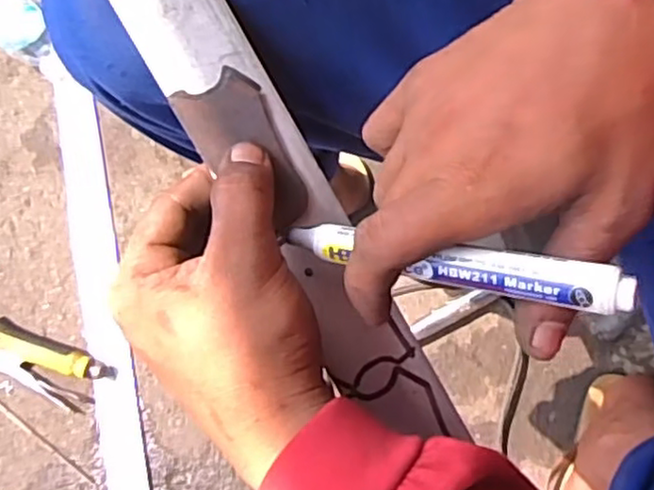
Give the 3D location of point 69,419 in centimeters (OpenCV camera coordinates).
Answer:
(-26.5, 17.9, 70.7)

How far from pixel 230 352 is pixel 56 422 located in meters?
0.56

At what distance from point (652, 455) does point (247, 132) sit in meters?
0.40

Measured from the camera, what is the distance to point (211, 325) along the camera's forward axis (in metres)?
0.23

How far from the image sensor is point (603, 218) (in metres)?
0.23

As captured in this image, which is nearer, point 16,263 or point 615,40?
point 615,40

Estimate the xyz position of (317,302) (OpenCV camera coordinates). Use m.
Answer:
(-0.004, 0.024, 0.290)

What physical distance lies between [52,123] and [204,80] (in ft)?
1.87

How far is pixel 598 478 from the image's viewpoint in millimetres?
576

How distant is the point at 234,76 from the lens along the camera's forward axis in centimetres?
27.3

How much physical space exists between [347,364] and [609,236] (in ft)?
0.39

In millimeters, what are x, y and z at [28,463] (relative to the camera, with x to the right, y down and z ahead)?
(-303, 221, 701)

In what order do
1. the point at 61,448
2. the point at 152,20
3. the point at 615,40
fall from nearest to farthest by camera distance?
1. the point at 615,40
2. the point at 152,20
3. the point at 61,448

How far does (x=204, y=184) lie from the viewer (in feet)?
0.91

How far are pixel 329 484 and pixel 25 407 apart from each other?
1.933 ft

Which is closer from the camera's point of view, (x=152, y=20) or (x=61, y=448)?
(x=152, y=20)

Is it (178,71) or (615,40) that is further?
(178,71)

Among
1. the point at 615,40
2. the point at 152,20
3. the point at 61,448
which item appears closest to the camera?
the point at 615,40

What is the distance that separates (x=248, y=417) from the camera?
23.2 cm

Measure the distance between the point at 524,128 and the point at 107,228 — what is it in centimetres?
61.3

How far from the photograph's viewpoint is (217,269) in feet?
0.77

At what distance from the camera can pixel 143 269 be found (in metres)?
0.26

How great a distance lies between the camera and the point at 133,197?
753 mm
